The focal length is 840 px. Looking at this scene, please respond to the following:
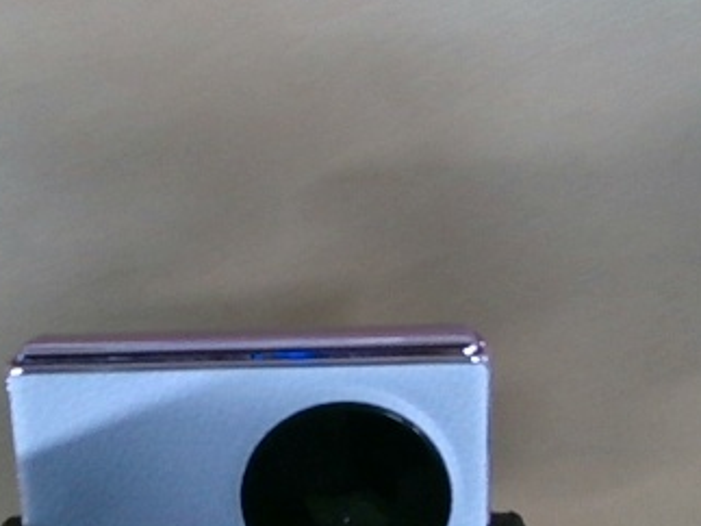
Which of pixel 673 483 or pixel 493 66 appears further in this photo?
pixel 673 483

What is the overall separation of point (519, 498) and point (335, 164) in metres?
0.10

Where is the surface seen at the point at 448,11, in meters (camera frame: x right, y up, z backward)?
(0.023, 0.059, -0.197)

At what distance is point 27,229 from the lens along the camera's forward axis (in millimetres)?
213

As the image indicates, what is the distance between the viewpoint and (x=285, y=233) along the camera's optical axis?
0.21 m

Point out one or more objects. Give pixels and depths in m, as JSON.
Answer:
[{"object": "phone", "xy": [163, 470], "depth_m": 0.130}]

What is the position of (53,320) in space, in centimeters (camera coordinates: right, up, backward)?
(-7.9, -1.5, -22.0)

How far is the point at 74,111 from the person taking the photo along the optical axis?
8.07 inches

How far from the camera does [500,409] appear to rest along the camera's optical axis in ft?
0.74

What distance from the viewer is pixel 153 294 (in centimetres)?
21.8

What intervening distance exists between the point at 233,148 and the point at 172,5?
3.7cm

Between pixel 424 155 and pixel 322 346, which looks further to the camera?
pixel 424 155

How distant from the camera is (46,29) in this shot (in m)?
0.20

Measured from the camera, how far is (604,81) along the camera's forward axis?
202 mm

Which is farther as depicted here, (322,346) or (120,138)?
(120,138)

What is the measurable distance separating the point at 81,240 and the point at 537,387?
125mm

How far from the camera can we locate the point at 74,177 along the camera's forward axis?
0.687ft

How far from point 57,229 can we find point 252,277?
5.2 centimetres
